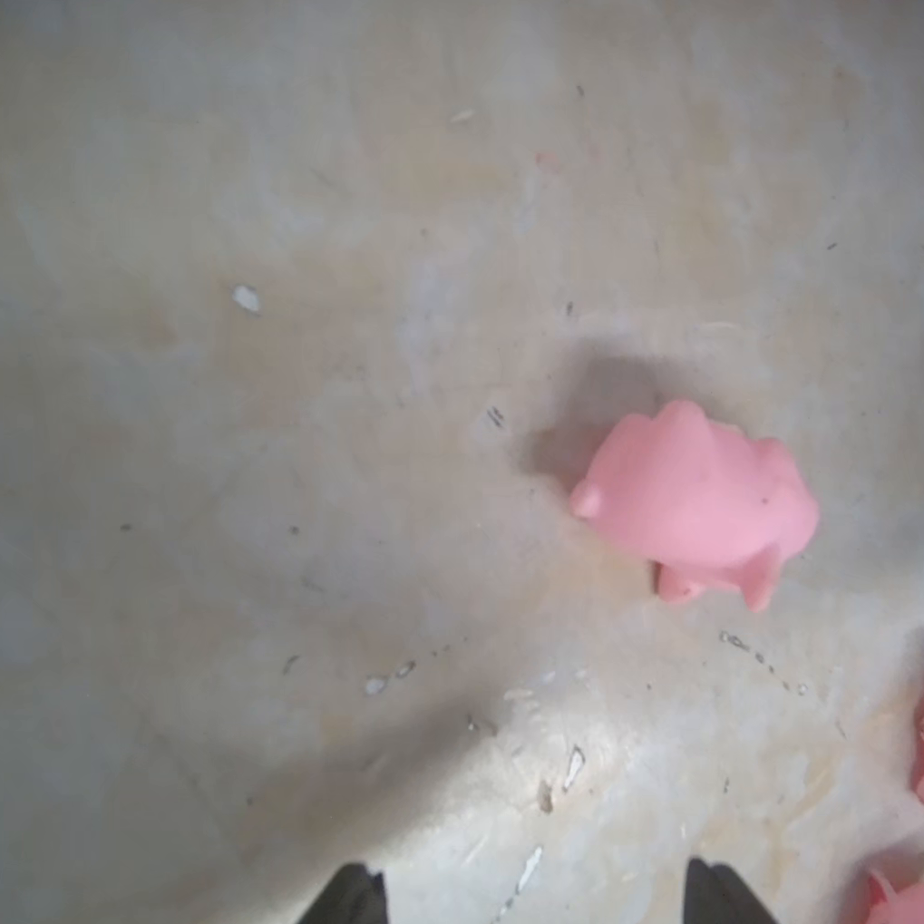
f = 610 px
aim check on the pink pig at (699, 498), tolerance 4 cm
No.
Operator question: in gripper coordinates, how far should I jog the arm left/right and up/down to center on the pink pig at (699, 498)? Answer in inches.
1.3 in to the right; 1.8 in up.
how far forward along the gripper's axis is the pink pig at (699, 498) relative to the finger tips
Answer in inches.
1.3 in.
